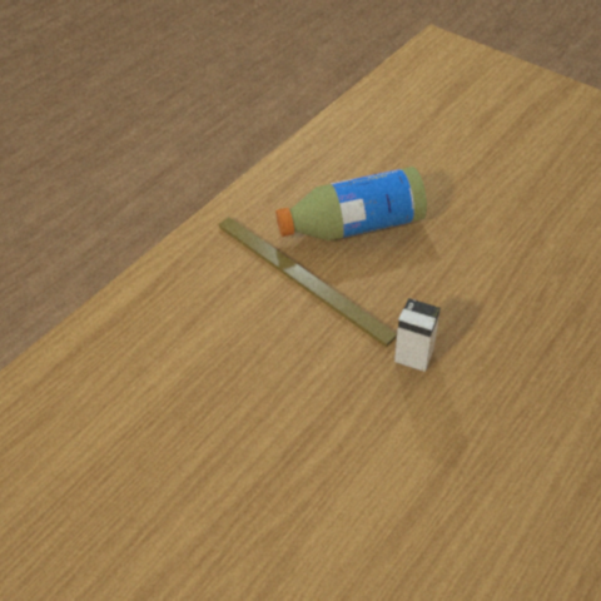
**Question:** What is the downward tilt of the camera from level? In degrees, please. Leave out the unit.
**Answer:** 52

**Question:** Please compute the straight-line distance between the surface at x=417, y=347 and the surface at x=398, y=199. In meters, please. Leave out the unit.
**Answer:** 0.181

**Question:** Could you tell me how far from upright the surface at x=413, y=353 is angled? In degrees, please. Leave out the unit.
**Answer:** 0

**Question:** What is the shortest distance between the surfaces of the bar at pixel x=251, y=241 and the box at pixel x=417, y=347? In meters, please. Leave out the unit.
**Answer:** 0.008

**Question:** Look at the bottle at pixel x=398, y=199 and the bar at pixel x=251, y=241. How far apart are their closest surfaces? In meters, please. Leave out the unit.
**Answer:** 0.015

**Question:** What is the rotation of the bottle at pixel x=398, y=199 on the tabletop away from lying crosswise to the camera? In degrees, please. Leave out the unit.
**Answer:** 15

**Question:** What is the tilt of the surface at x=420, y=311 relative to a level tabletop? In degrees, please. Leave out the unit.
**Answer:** 0

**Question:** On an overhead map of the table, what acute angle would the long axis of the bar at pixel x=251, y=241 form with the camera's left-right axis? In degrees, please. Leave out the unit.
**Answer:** 44

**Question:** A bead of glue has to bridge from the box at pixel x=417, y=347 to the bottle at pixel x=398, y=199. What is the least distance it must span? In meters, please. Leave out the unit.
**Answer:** 0.134

